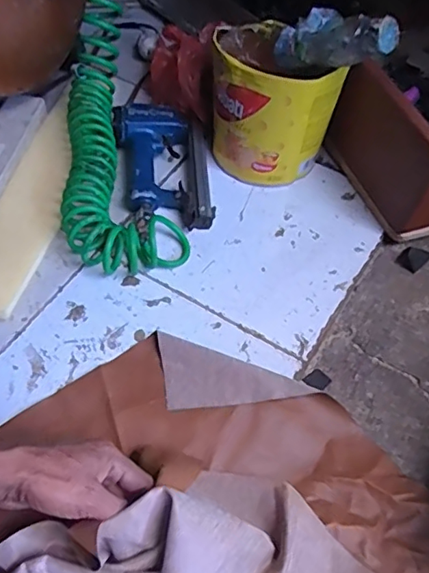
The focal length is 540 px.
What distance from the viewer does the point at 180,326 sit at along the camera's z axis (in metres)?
0.63

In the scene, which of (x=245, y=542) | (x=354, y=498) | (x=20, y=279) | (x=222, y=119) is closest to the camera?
(x=245, y=542)

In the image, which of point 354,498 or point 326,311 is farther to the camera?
point 326,311

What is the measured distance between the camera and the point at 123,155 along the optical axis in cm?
76.1

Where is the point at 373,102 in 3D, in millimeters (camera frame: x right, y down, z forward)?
(186, -214, 667)

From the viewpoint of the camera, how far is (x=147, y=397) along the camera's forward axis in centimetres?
57.2

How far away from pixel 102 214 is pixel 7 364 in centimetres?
20.9

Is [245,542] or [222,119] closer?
[245,542]

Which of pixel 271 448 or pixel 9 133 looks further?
pixel 9 133

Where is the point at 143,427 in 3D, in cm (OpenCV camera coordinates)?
(-7.4, 14.6, 55.2)

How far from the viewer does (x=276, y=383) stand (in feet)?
1.91

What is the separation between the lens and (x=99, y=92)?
0.77 meters

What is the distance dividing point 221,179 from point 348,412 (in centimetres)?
35.8

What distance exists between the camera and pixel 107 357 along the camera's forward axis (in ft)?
1.98

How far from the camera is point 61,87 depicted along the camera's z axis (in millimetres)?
863

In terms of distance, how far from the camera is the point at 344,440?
0.57 m

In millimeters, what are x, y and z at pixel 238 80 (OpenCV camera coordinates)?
(27, -239, 662)

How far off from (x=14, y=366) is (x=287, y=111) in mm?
433

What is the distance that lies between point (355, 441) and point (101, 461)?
0.28 m

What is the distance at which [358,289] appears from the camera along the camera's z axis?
0.69 meters

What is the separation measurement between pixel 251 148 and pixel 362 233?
0.592 ft

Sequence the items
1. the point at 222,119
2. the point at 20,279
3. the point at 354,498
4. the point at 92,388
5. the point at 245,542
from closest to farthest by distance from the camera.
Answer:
1. the point at 245,542
2. the point at 354,498
3. the point at 92,388
4. the point at 20,279
5. the point at 222,119

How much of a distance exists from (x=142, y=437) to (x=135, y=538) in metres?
0.14
